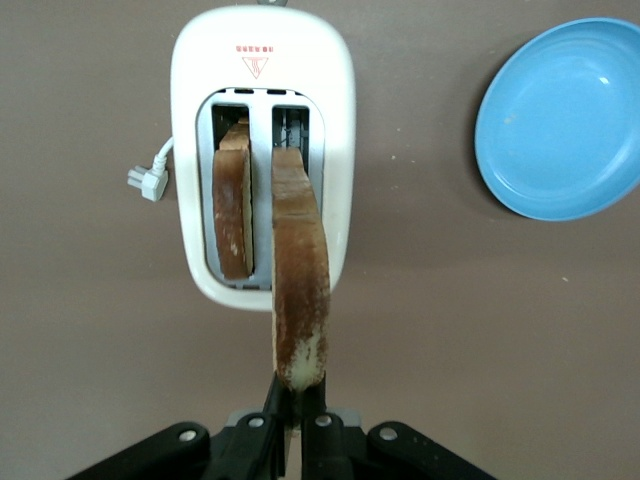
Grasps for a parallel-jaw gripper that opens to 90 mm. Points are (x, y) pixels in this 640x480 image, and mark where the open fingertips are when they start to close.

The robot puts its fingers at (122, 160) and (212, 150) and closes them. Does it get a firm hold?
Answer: No

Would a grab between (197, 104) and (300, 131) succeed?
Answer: No

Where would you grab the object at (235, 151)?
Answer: [[208, 212], [266, 213]]

